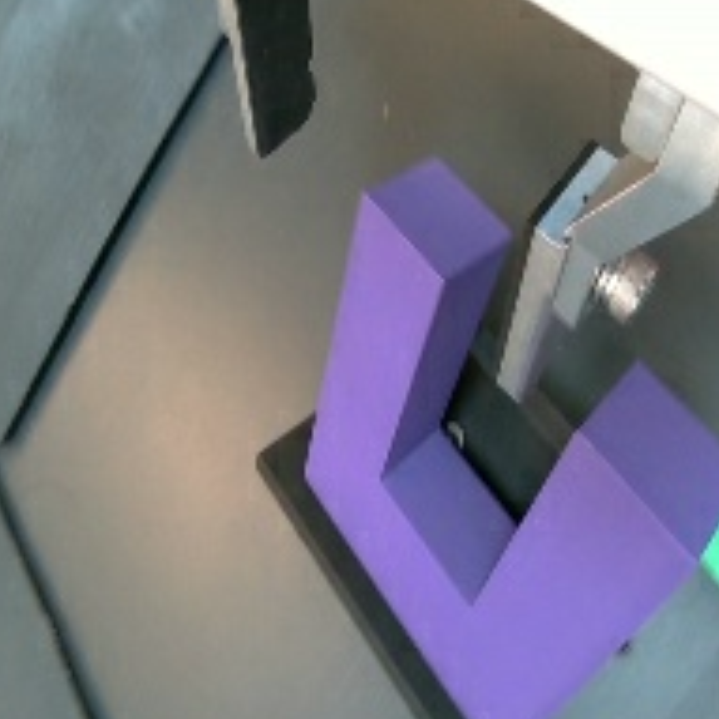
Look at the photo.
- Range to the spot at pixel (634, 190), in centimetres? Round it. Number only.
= 10
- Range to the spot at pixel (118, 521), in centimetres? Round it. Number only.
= 30
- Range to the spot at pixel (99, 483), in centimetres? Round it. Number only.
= 31
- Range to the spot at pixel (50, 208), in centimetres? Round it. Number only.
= 30
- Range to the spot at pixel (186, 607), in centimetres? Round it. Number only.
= 28
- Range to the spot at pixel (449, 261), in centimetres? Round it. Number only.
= 15
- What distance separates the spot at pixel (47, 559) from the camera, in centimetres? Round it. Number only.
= 32
